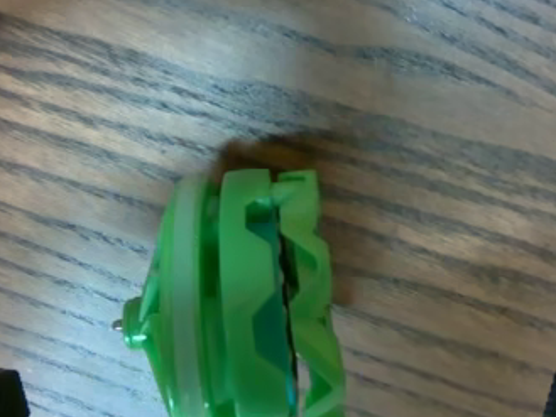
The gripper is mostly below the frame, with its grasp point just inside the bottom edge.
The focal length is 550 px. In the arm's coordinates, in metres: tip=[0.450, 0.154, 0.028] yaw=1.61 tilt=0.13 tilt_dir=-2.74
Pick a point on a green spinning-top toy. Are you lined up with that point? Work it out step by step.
Green spinning-top toy: pixel (245, 319)
Spot straight below the gripper: (275, 401)
Gap right in the picture ≈ -0.004 m
Gap up in the picture ≈ 0.024 m
Picture right, in the arm's axes = (cos(yaw), sin(yaw)) = (cos(1.61), sin(1.61)) = (-0.039, 0.999)
Picture up, in the arm's axes = (-sin(yaw), cos(yaw)) = (-0.999, -0.039)
Move = gap right · picture right + gap up · picture up = -0.004 · (-0.039, 0.999) + 0.024 · (-0.999, -0.039) = (-0.024, -0.005) m
Target = tip + move = (0.450, 0.154) + (-0.024, -0.005) = (0.426, 0.149) m
Distance to move = √((-0.024)² + (-0.005)²) = 0.025 m
Lined up (within 0.02 m)? 0.025 ≥ 0.02, so no
